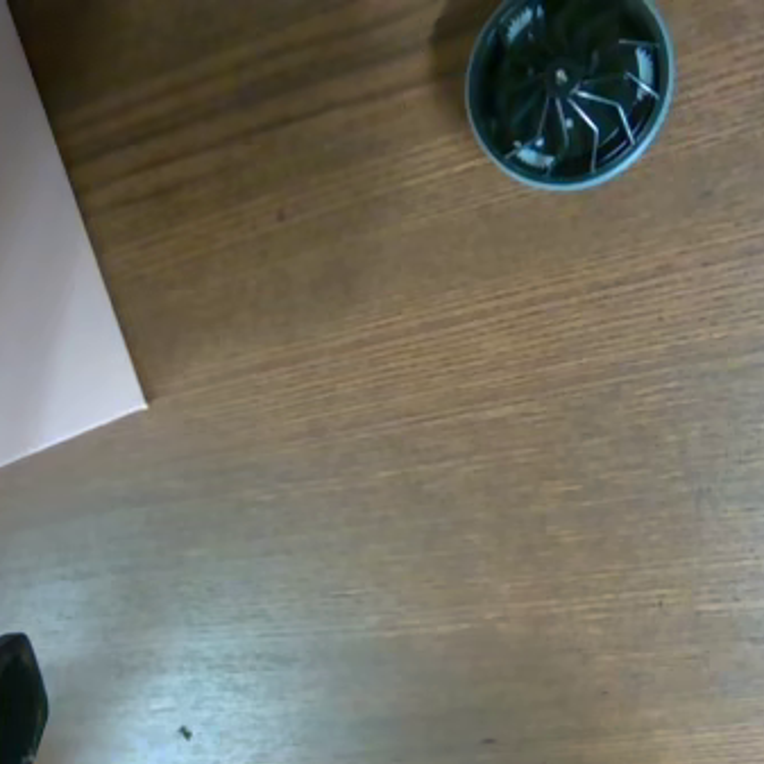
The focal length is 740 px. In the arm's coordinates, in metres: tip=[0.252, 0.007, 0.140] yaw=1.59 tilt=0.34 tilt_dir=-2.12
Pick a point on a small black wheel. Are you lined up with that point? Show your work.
Small black wheel: at (570, 69)
Where the gripper would land: (532, 405)
Gap right in the image ≈ 0.008 m
Gap up in the image ≈ 0.095 m
Image right, in the arm's axes = (cos(yaw), sin(yaw)) = (cos(1.59), sin(1.59)) = (-0.019, 1.000)
Image up, in the arm's axes = (-sin(yaw), cos(yaw)) = (-1.000, -0.019)
Move = gap right * image right + gap up * image up = 0.008 * (-0.019, 1.000) + 0.095 * (-1.000, -0.019) = (-0.095, 0.006) m
New position = tip + move = (0.252, 0.007) + (-0.095, 0.006) = (0.157, 0.013) m
Distance to move = sqrt((-0.095)^2 + 0.006^2) = 0.095 m
Lined up (within 0.02 m)? 0.095 >= 0.02, so no
